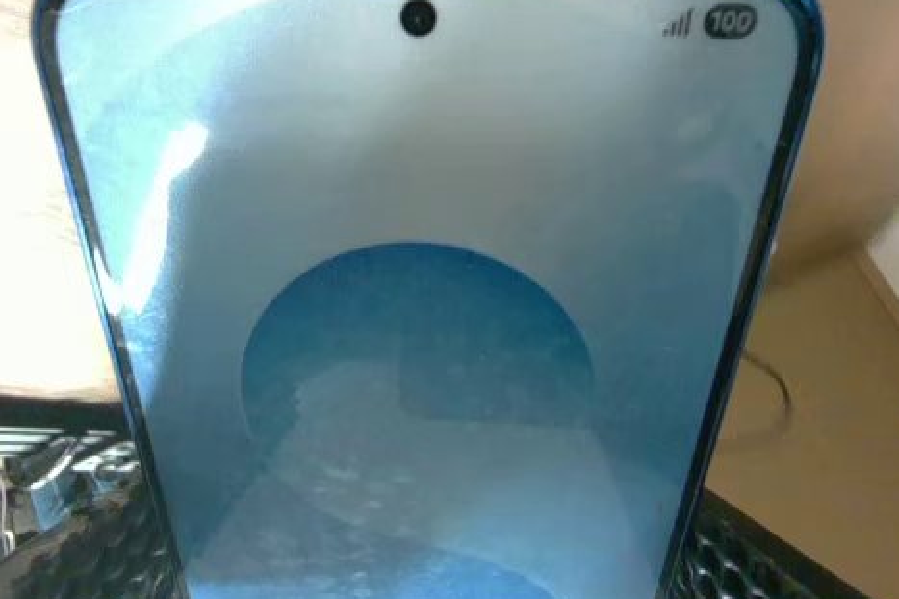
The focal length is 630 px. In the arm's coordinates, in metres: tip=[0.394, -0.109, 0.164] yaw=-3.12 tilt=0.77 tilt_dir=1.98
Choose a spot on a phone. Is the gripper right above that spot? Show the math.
Phone: at (428, 158)
Spot straight below the gripper: (426, 515)
Error right in the image ~ 0.011 m
Error up in the image ~ 0.047 m
Image right, in the arm's axes = (cos(yaw), sin(yaw)) = (cos(-3.12), sin(-3.12)) = (-1.000, -0.022)
Image up, in the arm's axes = (-sin(yaw), cos(yaw)) = (0.022, -1.000)
Move = error right * image right + error up * image up = 0.011 * (-1.000, -0.022) + 0.047 * (0.022, -1.000) = (-0.010, -0.047) m
New position = tip + move = (0.394, -0.109) + (-0.010, -0.047) = (0.384, -0.156) m
Length of the move = sqrt((-0.010)**2 + (-0.047)**2) = 0.048 m
Lined up (within 0.02 m)? 0.048 >= 0.02, so no
